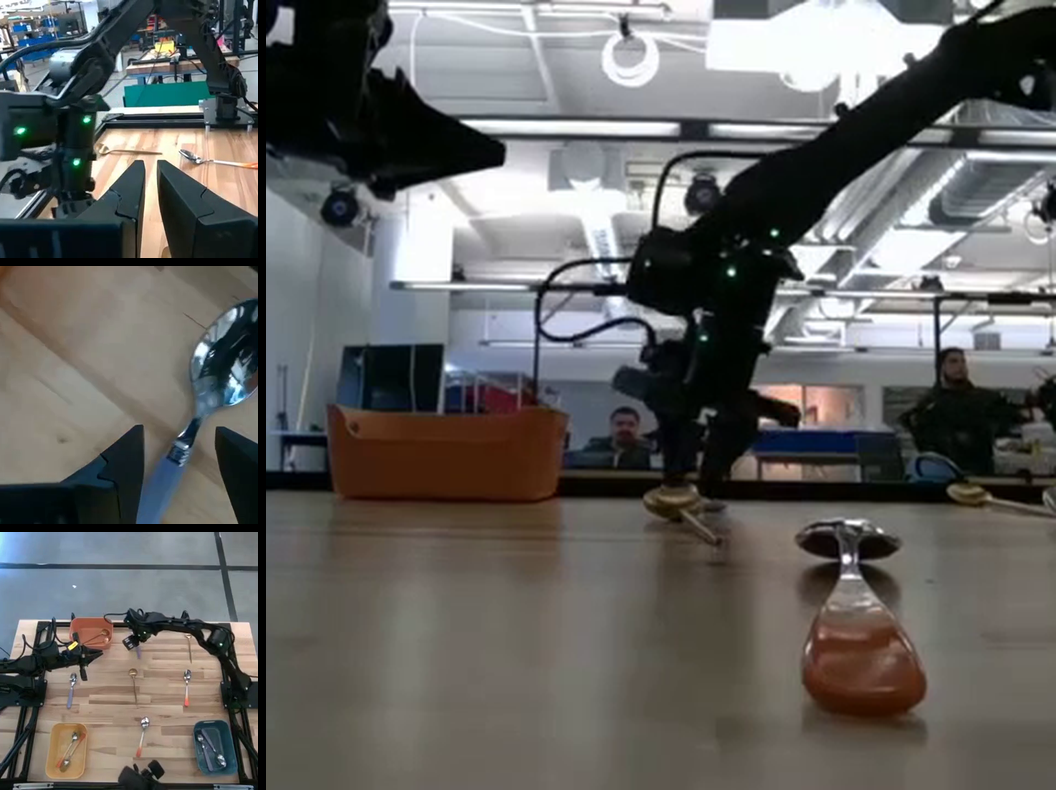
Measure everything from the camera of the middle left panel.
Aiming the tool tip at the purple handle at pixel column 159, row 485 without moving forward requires 0.01 metres to the left and 0.03 metres down.
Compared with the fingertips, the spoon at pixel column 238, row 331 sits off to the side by 0.02 metres to the right.
